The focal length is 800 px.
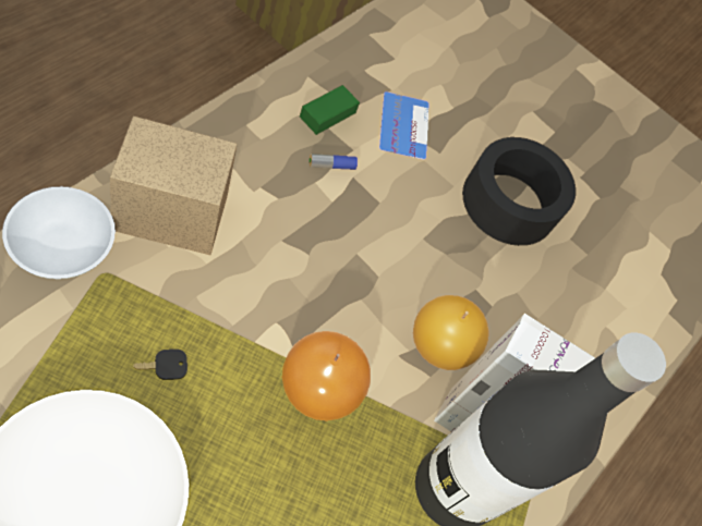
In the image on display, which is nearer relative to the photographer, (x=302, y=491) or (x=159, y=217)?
(x=302, y=491)

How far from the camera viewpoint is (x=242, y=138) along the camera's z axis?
2.770 ft

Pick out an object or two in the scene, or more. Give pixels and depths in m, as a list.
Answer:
- key (167, 365): 0.697 m
- block (329, 109): 0.865 m
- box (170, 185): 0.688 m
- battery (333, 161): 0.841 m

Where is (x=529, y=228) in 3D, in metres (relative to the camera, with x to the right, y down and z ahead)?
(0.184, -0.036, 0.831)

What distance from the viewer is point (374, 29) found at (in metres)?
0.973

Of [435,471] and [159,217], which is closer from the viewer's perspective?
[435,471]

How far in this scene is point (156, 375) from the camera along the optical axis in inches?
27.33

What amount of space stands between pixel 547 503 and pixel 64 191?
52.6 cm

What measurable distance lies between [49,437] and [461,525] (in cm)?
34.7

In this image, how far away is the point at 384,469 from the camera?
0.702m

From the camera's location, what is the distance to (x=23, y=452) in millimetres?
621

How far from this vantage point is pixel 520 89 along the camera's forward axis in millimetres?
981

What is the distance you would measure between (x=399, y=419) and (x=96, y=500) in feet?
0.889

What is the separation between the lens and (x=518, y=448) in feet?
1.749

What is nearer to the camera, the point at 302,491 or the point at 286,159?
the point at 302,491

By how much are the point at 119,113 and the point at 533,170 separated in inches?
51.18

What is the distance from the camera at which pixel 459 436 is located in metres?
0.616

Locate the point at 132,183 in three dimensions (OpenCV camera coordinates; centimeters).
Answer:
(-18.9, -6.9, 68.2)
